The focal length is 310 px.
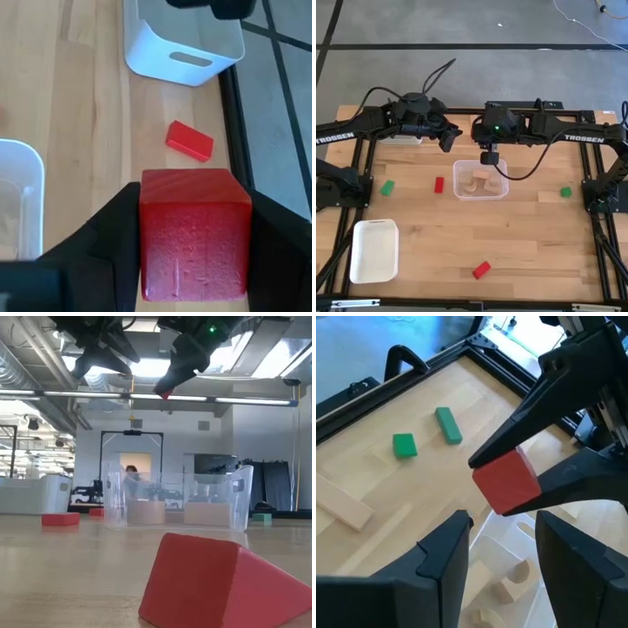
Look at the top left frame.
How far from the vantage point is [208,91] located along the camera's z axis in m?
0.458

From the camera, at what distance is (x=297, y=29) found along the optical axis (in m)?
2.173

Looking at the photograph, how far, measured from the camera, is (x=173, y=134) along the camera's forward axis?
394 mm

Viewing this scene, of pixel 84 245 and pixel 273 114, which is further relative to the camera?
pixel 273 114

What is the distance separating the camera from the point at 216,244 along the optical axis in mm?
87

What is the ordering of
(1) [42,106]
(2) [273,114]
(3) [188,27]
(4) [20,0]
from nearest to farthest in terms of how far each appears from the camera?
(1) [42,106], (4) [20,0], (3) [188,27], (2) [273,114]

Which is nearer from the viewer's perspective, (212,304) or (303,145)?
(212,304)

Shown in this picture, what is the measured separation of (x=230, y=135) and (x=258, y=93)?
144.6cm

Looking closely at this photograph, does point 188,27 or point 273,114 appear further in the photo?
point 273,114

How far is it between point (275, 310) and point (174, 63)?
34.7 cm

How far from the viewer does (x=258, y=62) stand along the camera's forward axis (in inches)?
73.26

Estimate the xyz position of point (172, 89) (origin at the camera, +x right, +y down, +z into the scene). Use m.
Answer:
(0.022, -0.091, 0.429)

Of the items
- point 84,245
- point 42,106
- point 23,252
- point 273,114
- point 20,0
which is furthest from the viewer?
point 273,114

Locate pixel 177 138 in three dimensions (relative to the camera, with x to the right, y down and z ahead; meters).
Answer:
(0.027, -0.021, 0.394)

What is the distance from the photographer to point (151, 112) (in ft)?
1.322

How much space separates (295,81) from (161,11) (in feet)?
5.734

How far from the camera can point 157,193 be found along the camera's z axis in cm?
9.2

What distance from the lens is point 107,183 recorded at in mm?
346

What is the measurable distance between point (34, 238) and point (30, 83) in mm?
170

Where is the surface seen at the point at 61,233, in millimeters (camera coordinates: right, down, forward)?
(-94, 76, 309)

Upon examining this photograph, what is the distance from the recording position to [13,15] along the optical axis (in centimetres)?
35.7

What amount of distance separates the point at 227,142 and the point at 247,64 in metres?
1.520

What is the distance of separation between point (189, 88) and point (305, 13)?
2335 millimetres
